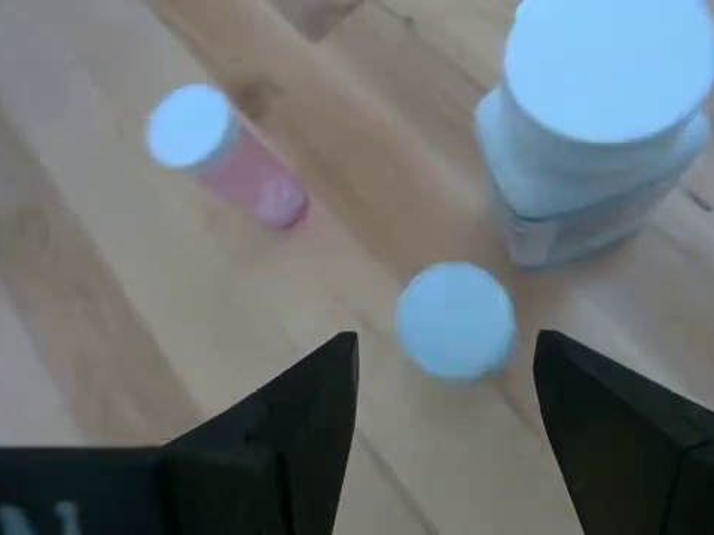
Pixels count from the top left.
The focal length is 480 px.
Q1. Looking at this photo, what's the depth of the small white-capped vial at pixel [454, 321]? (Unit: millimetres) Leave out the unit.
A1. 107

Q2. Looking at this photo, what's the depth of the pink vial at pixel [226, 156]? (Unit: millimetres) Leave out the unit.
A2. 143

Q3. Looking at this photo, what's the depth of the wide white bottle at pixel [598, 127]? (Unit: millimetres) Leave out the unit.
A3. 86

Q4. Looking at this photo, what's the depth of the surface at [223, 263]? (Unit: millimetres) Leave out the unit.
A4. 203

